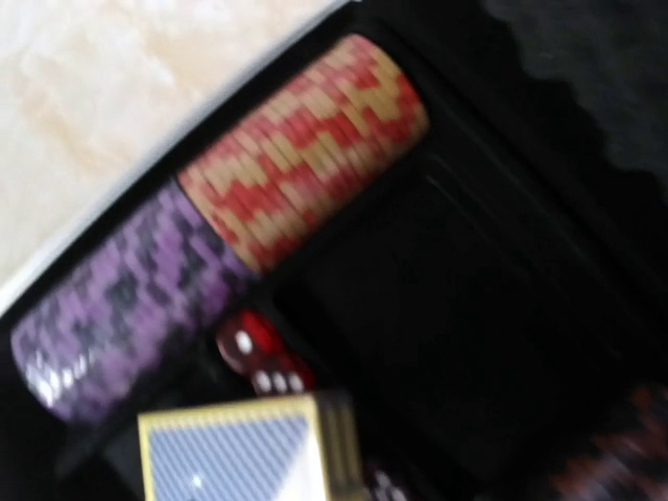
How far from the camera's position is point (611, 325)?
15.1 centimetres

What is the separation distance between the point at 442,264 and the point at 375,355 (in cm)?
3.7

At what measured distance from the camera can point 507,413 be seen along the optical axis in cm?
16.5

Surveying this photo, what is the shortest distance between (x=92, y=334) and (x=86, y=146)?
87mm

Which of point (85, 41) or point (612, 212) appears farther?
point (85, 41)

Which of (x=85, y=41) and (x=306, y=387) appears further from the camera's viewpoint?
(x=85, y=41)

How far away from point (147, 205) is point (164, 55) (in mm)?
79

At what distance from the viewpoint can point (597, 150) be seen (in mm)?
139

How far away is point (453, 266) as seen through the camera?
0.173 meters

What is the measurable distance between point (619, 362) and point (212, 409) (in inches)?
4.94

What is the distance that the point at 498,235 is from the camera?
168 millimetres

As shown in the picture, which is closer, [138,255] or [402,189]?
[138,255]

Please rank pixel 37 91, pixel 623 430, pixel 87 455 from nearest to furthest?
pixel 623 430, pixel 87 455, pixel 37 91

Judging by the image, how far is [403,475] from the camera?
15.3cm

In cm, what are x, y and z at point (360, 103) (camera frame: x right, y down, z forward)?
(0.9, -4.1, 14.4)

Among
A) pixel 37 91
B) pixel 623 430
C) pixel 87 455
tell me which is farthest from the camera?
pixel 37 91

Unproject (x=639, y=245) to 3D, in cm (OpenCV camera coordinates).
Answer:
(8.9, -0.1, 14.0)

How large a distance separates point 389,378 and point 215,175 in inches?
3.28

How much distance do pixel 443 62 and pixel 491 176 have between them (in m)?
0.037

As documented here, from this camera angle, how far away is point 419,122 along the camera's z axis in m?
0.150

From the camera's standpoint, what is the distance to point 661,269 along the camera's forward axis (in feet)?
0.454

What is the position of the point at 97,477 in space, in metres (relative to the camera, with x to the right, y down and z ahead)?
(-0.078, 0.077, 0.164)

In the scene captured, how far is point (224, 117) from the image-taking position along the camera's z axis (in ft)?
0.519
